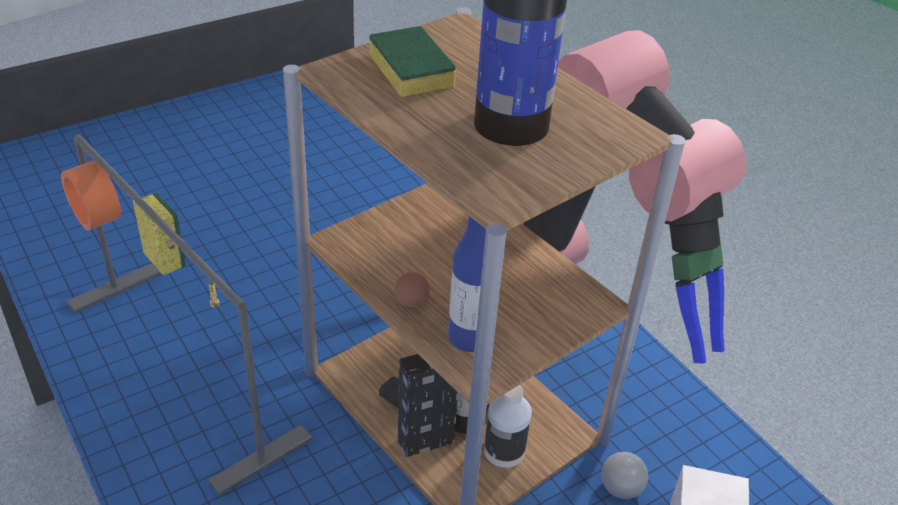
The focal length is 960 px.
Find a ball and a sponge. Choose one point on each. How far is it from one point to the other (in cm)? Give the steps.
Ball: pixel (412, 289), depth ≈ 124.3 cm
Sponge: pixel (412, 61), depth ≈ 115.9 cm
Difference in the image plane ≈ 27.9 cm
Depth difference = 124.3 - 115.9 = 8.4 cm
Straight-line distance = sqrt(difference in the image plane^2 + depth difference^2) = sqrt(27.9^2 + 8.4^2) = 29.1 cm
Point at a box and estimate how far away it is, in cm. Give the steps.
Pixel: (424, 407)
Opposite edges: (398, 405), (456, 406)
Apparent span = sqrt((456 - 398)^2 + (406 - 405)^2) = 58 px
True span ≈ 8.7 cm
Distance = focal length * true span / apparent span = 960 * 8.7 / 58 = 144.0 cm
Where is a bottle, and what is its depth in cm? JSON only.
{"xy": [507, 428], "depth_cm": 136.3}
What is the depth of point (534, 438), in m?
1.47
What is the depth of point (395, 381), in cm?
150.8
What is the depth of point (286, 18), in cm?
218.8
